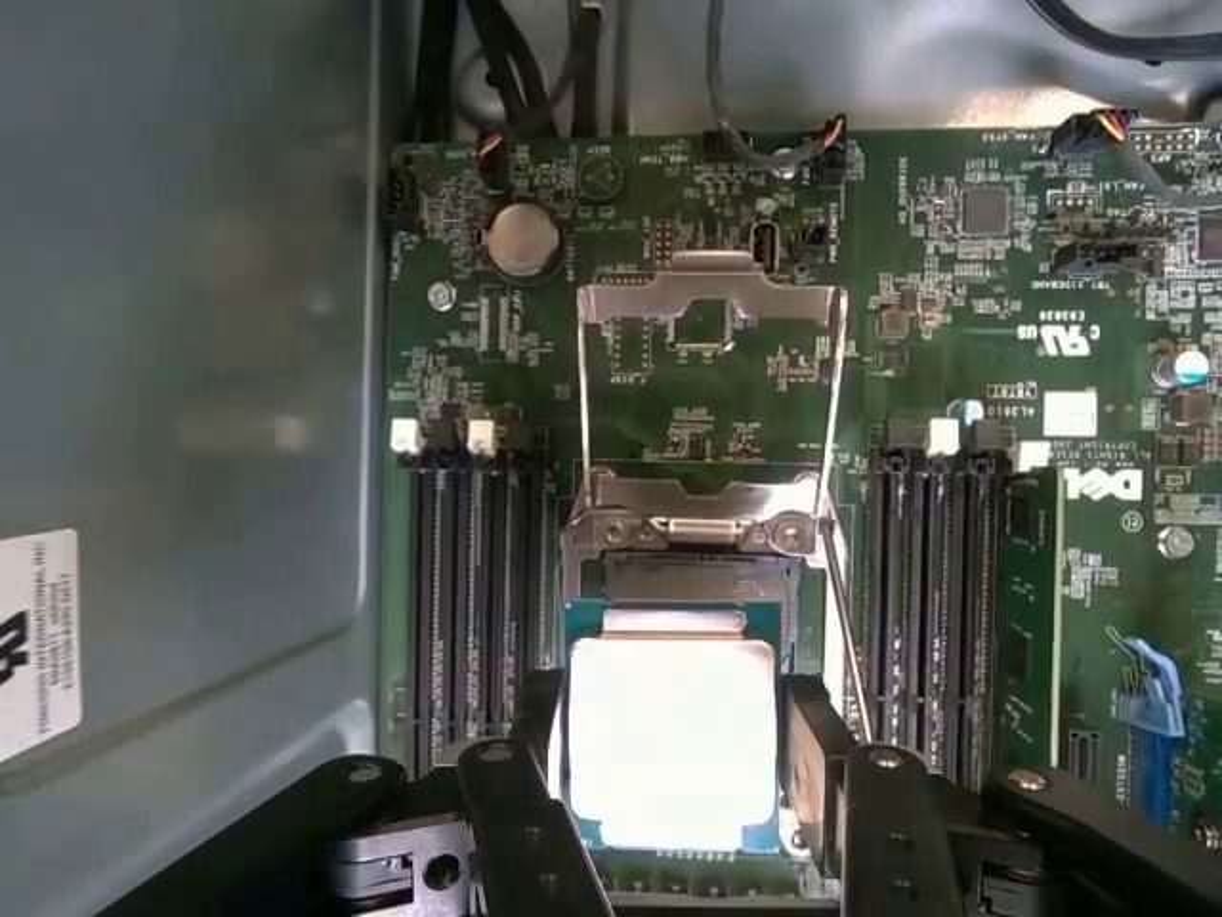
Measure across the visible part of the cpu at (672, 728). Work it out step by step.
Actual span ~ 4.9 cm
Endpoints: (670, 852), (675, 609)
Apparent span = sqrt((675 - 670)**2 + (852 - 609)**2) = 243 px
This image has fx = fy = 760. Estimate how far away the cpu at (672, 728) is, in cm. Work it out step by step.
Depth = focal length * actual span / apparent span = 760 * 4.9 / 243 = 15.3 cm
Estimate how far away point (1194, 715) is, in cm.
17.6
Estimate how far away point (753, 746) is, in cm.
15.2
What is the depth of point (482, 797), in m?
0.10
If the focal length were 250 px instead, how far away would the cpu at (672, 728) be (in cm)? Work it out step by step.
Depth = focal length * actual span / apparent span = 250 * 4.9 / 243 = 5.0 cm
